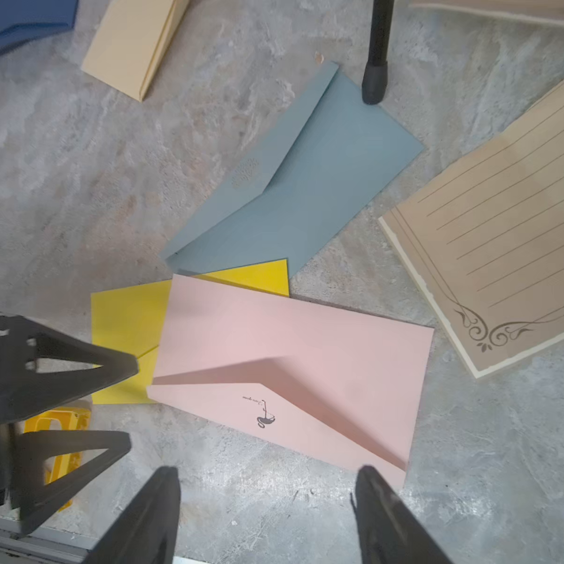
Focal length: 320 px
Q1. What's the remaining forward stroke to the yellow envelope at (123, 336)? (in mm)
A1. 211

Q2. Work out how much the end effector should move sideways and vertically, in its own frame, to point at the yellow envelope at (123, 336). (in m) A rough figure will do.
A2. 0.15 to the left / 0.09 down

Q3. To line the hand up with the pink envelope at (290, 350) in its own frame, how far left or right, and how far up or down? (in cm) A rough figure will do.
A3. 2 to the right / 6 down

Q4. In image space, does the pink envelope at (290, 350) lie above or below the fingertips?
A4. above

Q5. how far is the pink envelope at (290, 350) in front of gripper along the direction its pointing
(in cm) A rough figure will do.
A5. 15

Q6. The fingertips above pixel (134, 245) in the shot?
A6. no

